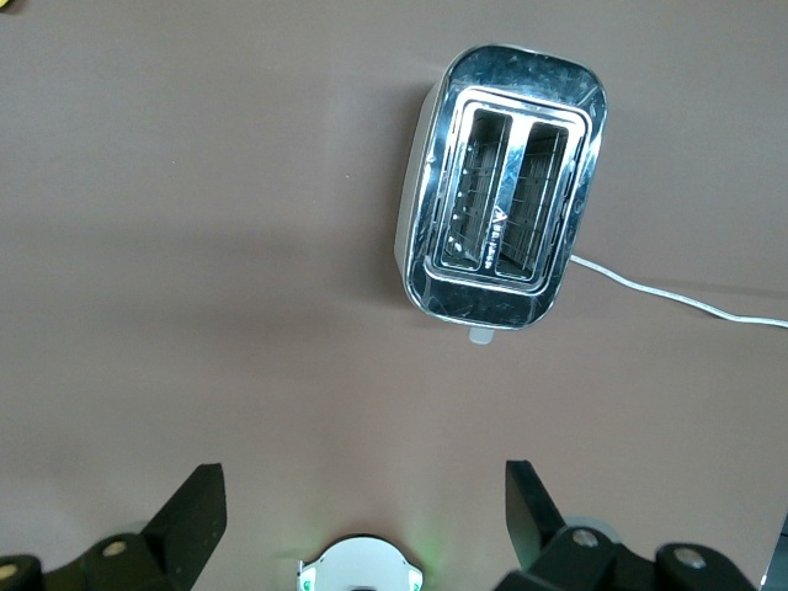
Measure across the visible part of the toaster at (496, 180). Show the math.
True size ~ 24.5 cm
Edge pixels: (459, 323), (531, 50)
Apparent size = sqrt((531 - 459)**2 + (323 - 50)**2) = 282 px
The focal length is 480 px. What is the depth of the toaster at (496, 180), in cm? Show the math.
Depth = focal length * true size / apparent size = 480 * 24.5 / 282 = 41.7 cm
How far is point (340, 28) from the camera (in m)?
0.547
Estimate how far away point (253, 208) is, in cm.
59.3
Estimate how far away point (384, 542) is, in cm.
72.5
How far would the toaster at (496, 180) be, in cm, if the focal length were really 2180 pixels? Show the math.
Depth = focal length * true size / apparent size = 2180 * 24.5 / 282 = 189.4 cm
